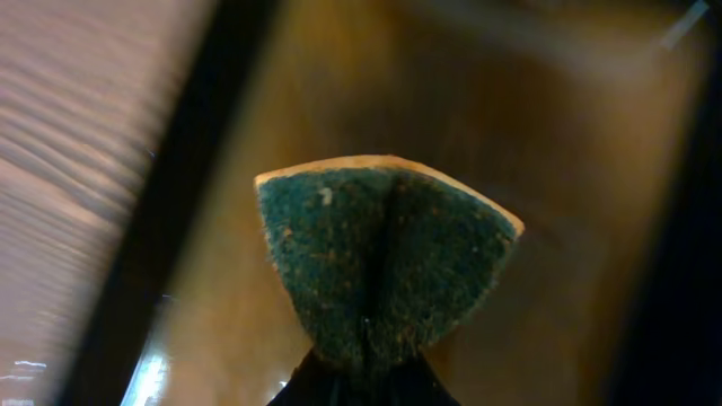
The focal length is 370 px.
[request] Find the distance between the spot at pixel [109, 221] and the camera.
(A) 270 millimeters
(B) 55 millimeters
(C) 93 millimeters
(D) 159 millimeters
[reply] D
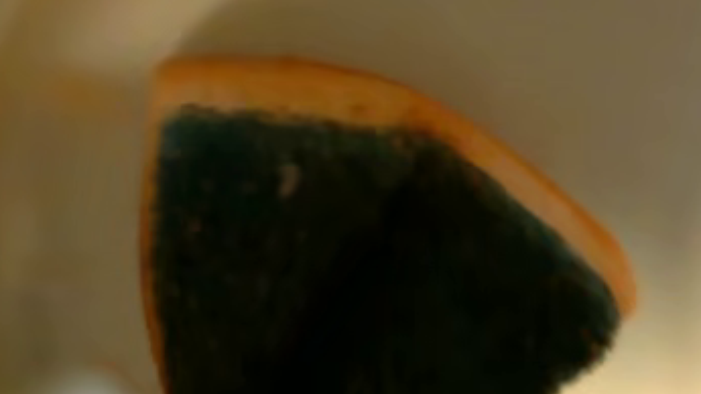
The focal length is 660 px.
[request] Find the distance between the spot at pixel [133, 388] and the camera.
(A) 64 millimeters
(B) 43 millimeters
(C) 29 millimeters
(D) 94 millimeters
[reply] D
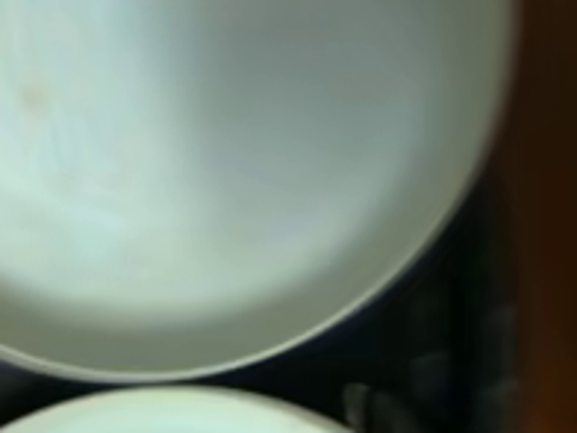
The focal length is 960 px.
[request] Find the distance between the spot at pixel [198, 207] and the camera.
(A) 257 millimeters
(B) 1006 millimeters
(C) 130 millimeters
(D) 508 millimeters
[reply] A
